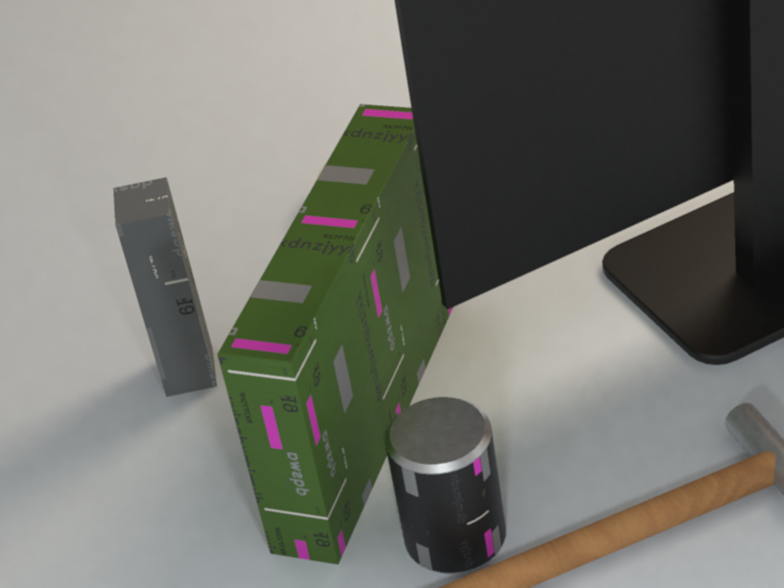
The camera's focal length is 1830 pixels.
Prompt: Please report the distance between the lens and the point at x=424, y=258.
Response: 5 feet

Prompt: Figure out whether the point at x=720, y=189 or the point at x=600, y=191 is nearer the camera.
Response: The point at x=600, y=191

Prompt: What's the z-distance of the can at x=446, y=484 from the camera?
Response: 4 feet

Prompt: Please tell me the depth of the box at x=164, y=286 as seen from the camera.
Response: 5 feet

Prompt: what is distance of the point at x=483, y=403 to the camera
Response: 5 feet

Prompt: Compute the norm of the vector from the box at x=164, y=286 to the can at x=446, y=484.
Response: 1 foot

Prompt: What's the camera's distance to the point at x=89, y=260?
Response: 5 feet

